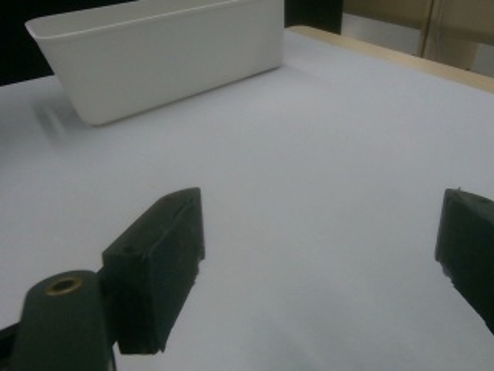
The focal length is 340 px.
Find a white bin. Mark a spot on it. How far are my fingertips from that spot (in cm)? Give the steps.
Where the fingertips would meet: pixel (316, 204), depth ≈ 11.2 cm
White bin: pixel (141, 53), depth ≈ 33.9 cm
Ahead = object depth − fingertip depth = 33.9 − 11.2 = 22.7 cm
Right of the fingertips ≈ -16.0 cm
Down from the fingertips ≈ -14.0 cm
Distance = √(ahead² + right² + down²) = √(22.7² + (-16.0)² + (-14.0)²) = 31.1 cm
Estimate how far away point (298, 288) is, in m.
0.197
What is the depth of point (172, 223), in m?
0.076
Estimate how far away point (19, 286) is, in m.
0.207
